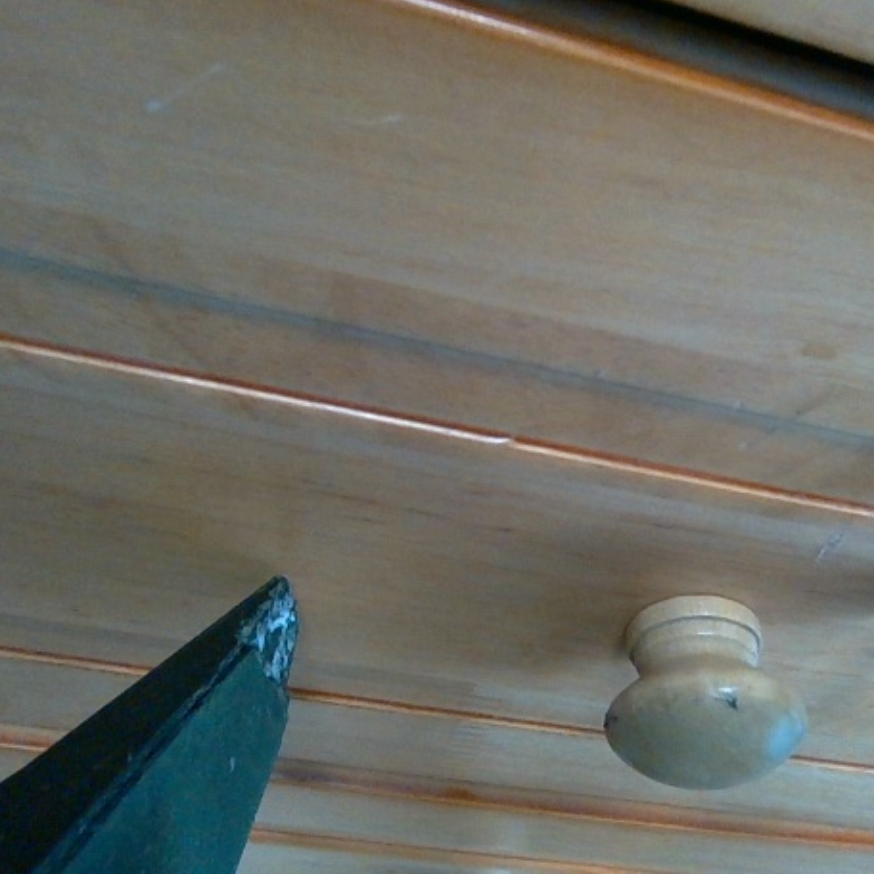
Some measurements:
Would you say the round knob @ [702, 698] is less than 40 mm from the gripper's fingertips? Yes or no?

yes

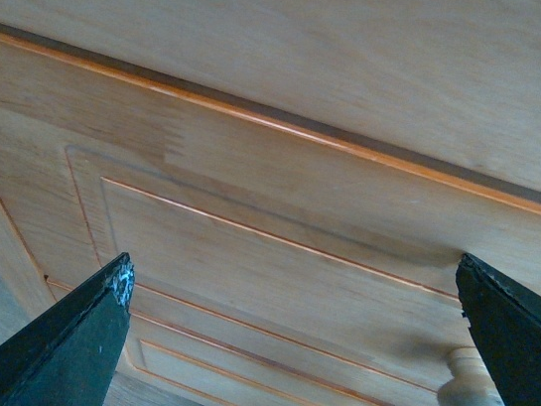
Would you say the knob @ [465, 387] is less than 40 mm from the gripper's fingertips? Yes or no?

no

